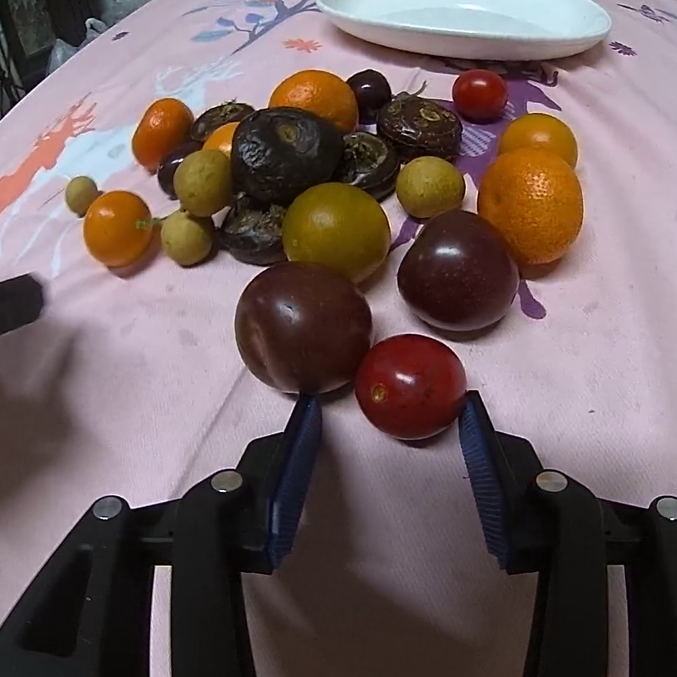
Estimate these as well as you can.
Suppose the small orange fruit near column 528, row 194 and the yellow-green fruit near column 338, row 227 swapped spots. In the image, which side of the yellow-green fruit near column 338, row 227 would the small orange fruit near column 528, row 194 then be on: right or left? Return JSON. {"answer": "left"}
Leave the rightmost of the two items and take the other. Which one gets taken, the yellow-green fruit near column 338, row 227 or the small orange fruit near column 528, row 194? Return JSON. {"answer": "the yellow-green fruit"}
